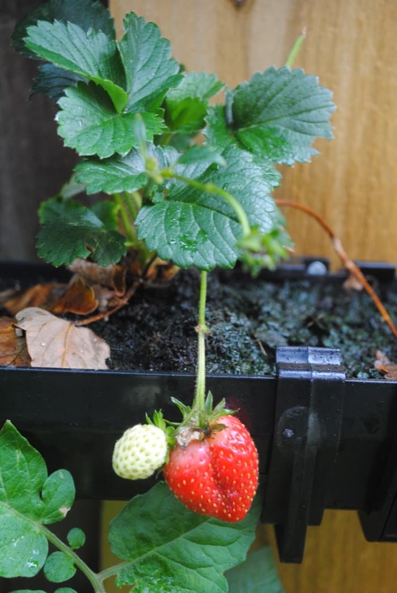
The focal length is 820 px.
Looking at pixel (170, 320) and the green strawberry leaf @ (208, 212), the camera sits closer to the green strawberry leaf @ (208, 212).
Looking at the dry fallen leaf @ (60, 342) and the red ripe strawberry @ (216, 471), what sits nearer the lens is the red ripe strawberry.
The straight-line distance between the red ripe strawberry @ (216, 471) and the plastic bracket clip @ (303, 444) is 5 centimetres.
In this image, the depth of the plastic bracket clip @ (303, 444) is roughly 34 centimetres.
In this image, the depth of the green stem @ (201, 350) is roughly 33 centimetres.
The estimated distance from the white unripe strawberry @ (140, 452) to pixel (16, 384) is 7 centimetres.
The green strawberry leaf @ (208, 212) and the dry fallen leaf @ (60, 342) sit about 10 centimetres from each other.
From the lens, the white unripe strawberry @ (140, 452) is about 30 centimetres away.
